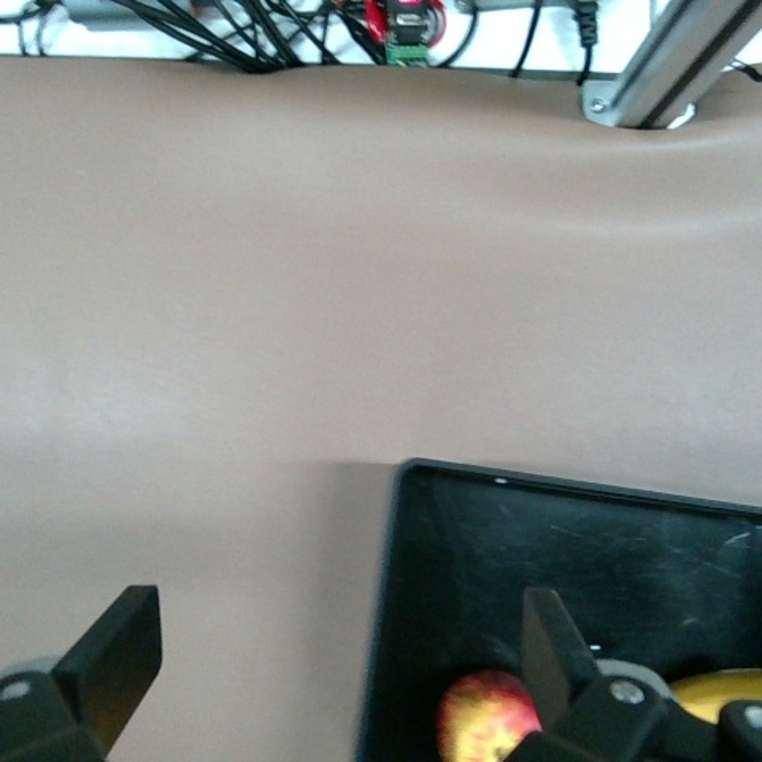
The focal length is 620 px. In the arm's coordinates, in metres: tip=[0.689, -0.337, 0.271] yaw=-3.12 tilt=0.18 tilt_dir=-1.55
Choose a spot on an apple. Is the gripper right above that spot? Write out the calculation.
Apple: pixel (486, 710)
Spot straight below the gripper: (366, 513)
Error right in the image ≈ 0.072 m
Error up in the image ≈ -0.111 m
Image right, in the arm's axes = (cos(yaw), sin(yaw)) = (cos(-3.12), sin(-3.12)) = (-1.000, -0.022)
Image up, in the arm's axes = (-sin(yaw), cos(yaw)) = (0.022, -1.000)
Move = error right × image right + error up × image up = 0.072 × (-1.000, -0.022) + (-0.111) × (0.022, -1.000) = (-0.074, 0.109) m
Target = tip + move = (0.689, -0.337) + (-0.074, 0.109) = (0.615, -0.228) m
Distance to move = √((-0.074)² + 0.109²) = 0.132 m
Lined up (within 0.02 m)? 0.132 ≥ 0.02, so no
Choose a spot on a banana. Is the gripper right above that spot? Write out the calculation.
Banana: pixel (704, 694)
Spot straight below the gripper: (366, 513)
Error right in the image ≈ 0.221 m
Error up in the image ≈ -0.120 m
Image right, in the arm's axes = (cos(yaw), sin(yaw)) = (cos(-3.12), sin(-3.12)) = (-1.000, -0.022)
Image up, in the arm's axes = (-sin(yaw), cos(yaw)) = (0.022, -1.000)
Move = error right × image right + error up × image up = 0.221 × (-1.000, -0.022) + (-0.120) × (0.022, -1.000) = (-0.224, 0.115) m
Target = tip + move = (0.689, -0.337) + (-0.224, 0.115) = (0.465, -0.222) m
Distance to move = √((-0.224)² + 0.115²) = 0.252 m
Lined up (within 0.02 m)? 0.252 ≥ 0.02, so no
